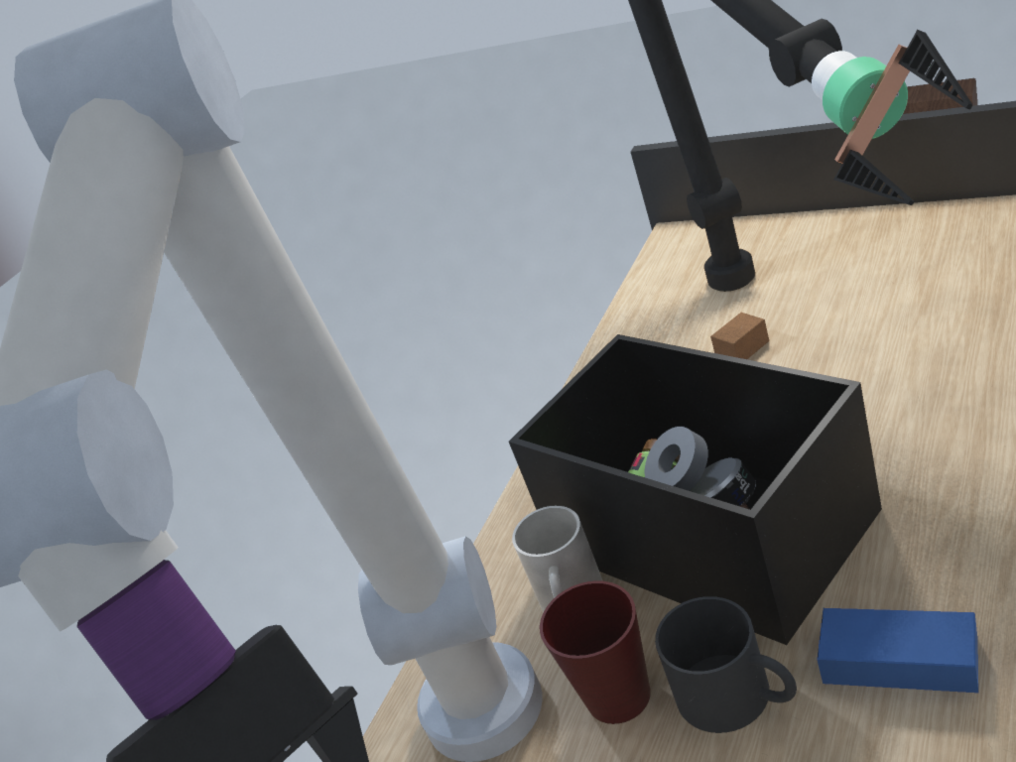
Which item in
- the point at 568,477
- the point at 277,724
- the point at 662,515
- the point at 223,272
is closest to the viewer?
the point at 277,724

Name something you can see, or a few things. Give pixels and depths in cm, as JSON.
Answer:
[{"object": "box", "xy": [740, 336], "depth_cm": 138.7}]

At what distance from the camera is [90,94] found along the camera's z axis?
61.6cm

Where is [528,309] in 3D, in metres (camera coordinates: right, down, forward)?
(0.068, -0.241, 3.587)

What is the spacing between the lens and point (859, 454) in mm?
1060

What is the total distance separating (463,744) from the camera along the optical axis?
3.313 feet

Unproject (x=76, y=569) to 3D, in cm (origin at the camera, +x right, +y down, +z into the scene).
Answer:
(-21.5, 9.4, 53.5)

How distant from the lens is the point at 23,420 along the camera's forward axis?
0.53 meters

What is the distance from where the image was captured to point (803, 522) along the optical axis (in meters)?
1.00

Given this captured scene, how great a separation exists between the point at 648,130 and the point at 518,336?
1457 mm

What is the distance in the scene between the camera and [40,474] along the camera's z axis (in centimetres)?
51.8

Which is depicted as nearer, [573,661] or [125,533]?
[125,533]

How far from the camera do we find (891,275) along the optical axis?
1.46 metres

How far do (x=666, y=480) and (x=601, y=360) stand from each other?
0.18m

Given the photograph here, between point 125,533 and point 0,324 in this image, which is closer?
point 125,533

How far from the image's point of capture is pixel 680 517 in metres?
1.01

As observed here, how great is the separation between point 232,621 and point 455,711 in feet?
6.22

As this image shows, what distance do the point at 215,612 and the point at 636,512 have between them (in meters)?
2.04
